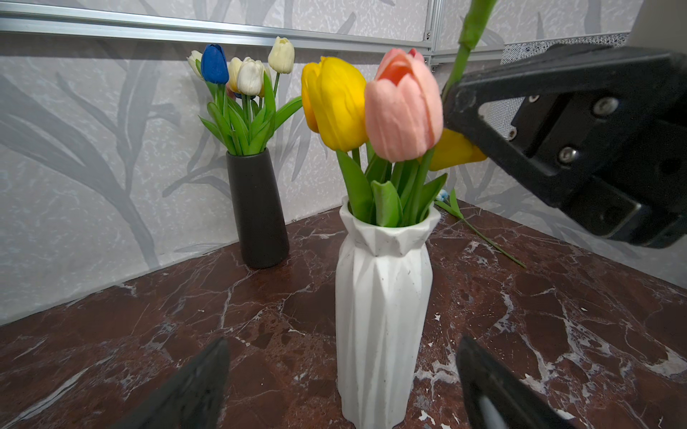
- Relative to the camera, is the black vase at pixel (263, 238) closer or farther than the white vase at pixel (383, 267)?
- Farther
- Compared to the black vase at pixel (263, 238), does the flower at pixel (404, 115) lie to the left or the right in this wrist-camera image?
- Right
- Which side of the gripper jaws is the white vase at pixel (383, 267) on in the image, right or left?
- Right
